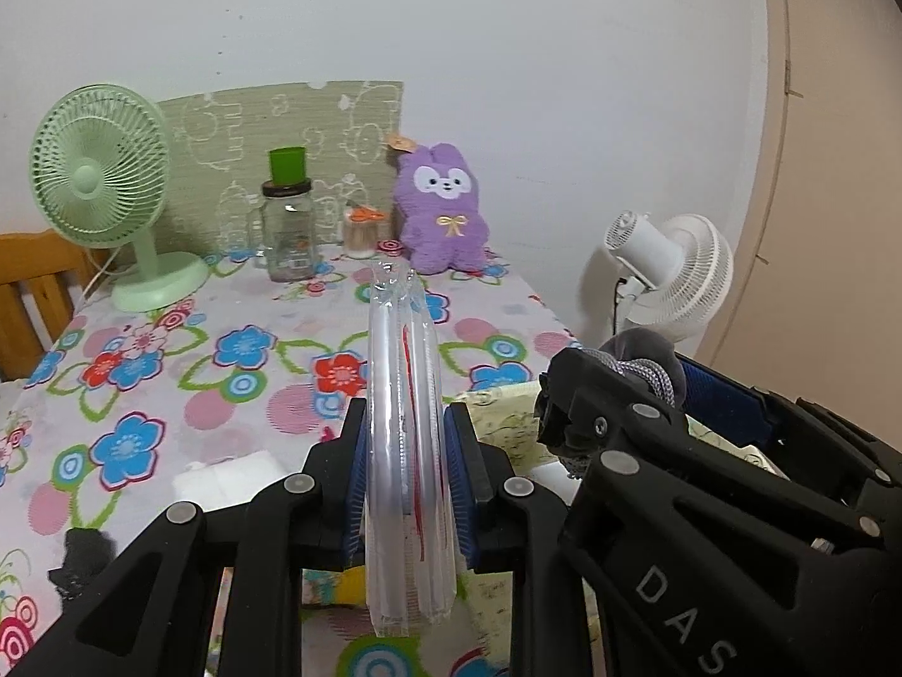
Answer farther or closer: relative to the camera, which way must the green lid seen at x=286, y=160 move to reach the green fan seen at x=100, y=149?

closer

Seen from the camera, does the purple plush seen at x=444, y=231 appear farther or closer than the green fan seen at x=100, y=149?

farther

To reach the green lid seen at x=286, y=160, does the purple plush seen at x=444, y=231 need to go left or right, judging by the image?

left

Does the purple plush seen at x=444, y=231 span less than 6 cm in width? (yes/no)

no

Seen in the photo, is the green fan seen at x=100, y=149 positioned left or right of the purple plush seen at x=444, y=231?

left

